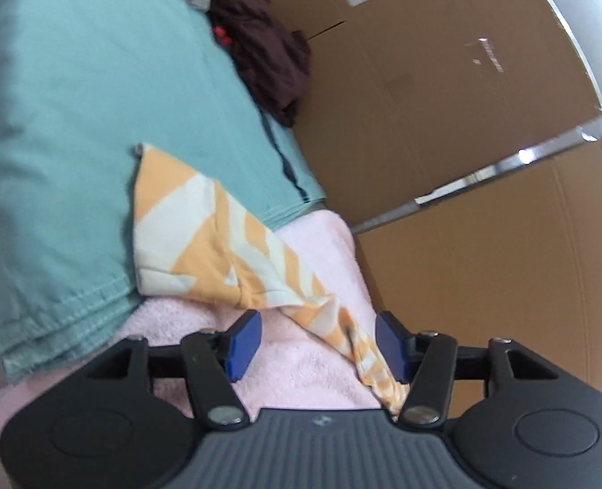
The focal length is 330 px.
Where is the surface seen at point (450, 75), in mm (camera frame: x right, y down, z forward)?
(240, -277, 458)

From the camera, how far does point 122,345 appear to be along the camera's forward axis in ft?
0.295

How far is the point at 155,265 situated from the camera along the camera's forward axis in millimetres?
135

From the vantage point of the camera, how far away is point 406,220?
503 millimetres

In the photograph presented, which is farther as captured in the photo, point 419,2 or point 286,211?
point 419,2

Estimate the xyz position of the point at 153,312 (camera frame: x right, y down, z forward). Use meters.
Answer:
(-0.063, 0.029, 0.131)

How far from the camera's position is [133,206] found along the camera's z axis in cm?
14.5

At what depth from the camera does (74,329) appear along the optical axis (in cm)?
9.5

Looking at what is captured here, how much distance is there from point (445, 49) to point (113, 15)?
49.6 cm

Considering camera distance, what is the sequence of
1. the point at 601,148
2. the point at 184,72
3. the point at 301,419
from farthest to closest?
the point at 601,148 → the point at 184,72 → the point at 301,419

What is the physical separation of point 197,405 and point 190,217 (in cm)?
11.4

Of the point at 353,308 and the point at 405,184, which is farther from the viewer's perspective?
the point at 405,184

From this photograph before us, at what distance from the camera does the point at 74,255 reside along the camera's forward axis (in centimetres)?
10.6

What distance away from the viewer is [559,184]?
0.418 metres

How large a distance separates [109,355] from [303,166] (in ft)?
1.487

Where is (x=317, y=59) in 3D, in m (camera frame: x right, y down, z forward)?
(0.025, -0.316, 0.514)

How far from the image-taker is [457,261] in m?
0.490

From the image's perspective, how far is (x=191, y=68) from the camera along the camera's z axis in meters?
0.258

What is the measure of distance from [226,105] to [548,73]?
526mm

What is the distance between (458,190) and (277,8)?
0.462 m

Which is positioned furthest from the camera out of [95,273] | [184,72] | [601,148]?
[601,148]

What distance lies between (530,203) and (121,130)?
539mm
